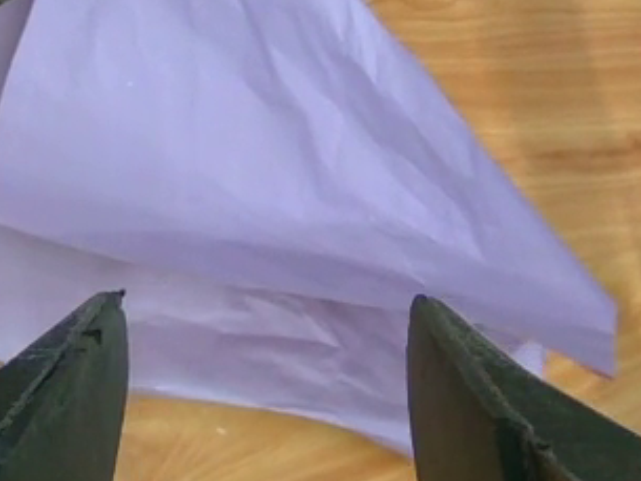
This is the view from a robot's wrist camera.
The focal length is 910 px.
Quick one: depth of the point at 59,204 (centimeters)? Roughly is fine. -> Approx. 25 cm.
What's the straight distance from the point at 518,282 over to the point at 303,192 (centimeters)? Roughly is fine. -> Approx. 14 cm.
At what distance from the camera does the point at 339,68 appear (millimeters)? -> Approx. 361 mm.
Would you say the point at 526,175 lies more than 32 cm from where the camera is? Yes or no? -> Yes.
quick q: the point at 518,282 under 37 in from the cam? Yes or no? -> Yes.
